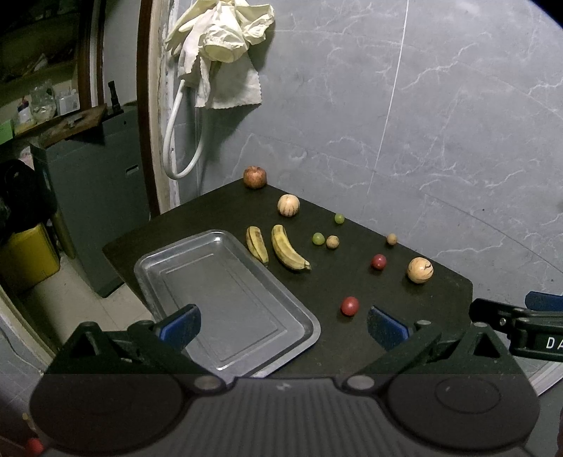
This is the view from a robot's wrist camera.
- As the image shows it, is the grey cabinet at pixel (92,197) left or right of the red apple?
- left
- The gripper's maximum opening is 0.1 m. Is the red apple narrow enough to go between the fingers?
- yes
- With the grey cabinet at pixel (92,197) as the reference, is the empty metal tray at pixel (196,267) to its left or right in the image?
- right
